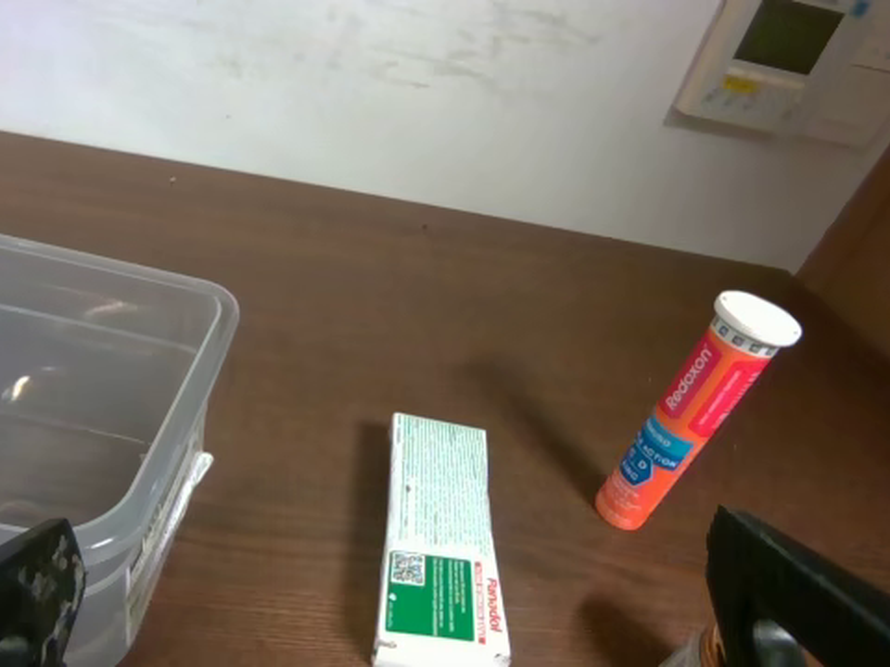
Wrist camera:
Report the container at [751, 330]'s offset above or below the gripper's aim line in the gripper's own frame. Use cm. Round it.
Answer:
Down 3 cm
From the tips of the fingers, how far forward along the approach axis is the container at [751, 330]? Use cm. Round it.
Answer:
~15 cm
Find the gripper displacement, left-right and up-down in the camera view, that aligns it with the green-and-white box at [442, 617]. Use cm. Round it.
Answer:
Right 3 cm and down 12 cm
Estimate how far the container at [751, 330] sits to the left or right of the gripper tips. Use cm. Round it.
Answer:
Right 15 cm
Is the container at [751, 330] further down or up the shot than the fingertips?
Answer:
Up
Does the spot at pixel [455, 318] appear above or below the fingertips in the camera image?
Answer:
Above
